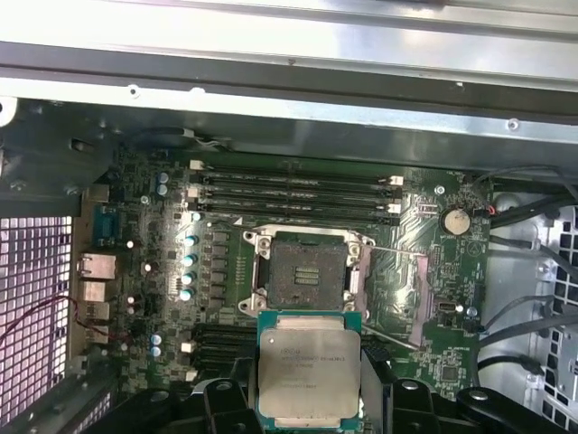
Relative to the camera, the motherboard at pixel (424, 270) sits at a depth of 284 millimeters.
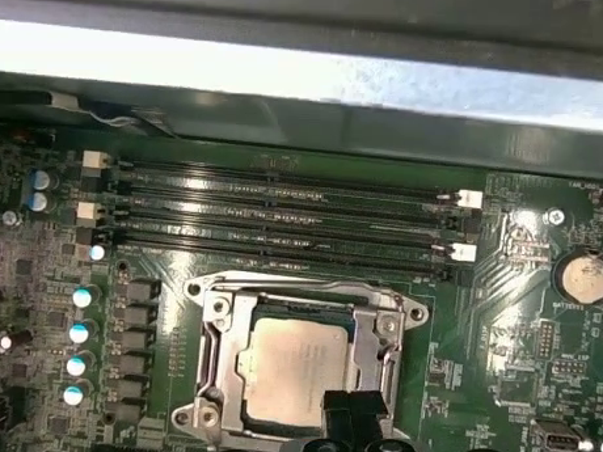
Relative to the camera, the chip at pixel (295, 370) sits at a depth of 216 millimeters.
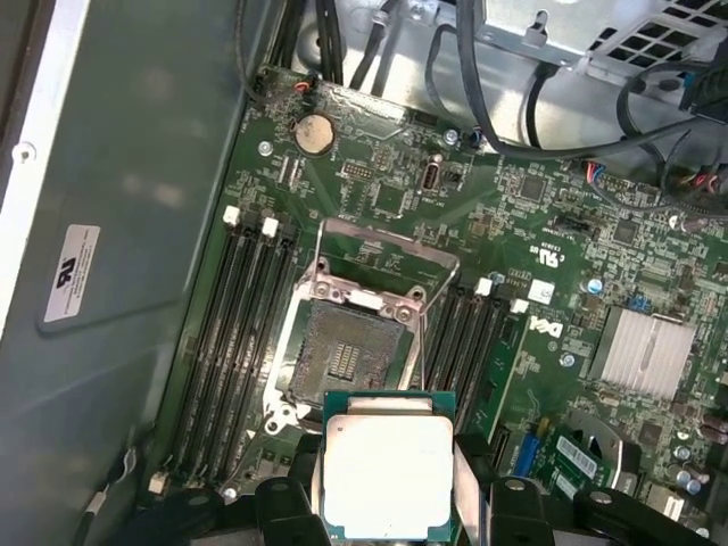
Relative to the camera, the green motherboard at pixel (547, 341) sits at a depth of 257 millimeters.
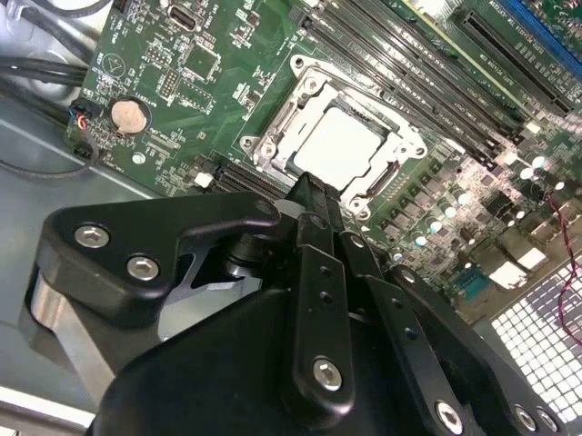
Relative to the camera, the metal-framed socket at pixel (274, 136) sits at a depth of 220 millimeters.
